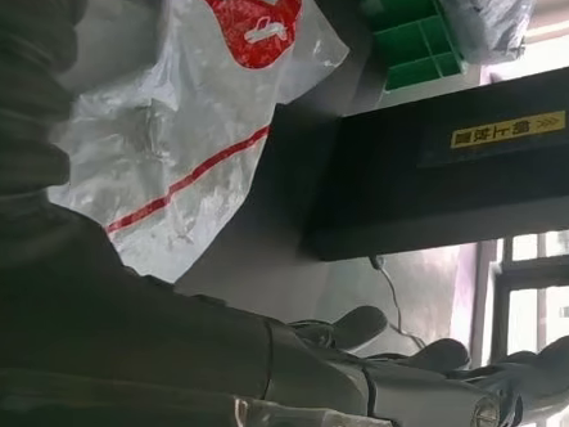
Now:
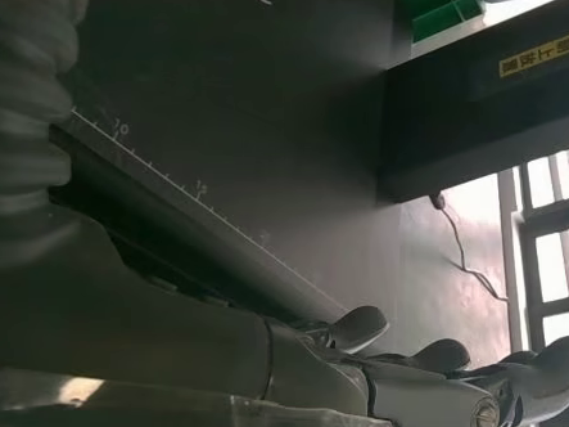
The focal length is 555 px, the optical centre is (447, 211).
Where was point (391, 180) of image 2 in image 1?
[319, 237]
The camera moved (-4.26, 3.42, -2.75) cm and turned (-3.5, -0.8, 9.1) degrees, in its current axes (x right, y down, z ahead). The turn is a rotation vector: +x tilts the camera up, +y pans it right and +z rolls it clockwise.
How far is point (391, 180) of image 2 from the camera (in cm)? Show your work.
Same point in image 1: (319, 237)
Lens distortion: small
Without the rotation = (319, 237) rotated by (3.5, 0.8, -9.1) degrees = (330, 222)
Shift in x = 330 - 391 = -61 px
Pixels from centre = 330 - 447 = -117 px
Depth = (focal length · move right - pixels from centre · move ahead) / shift = (555 · (-4.26) - (-117) · (-2.75)) / (-61) = (-2364.3 - 321.75) / (-61) = -2686.05 / (-61) = 44.0 cm
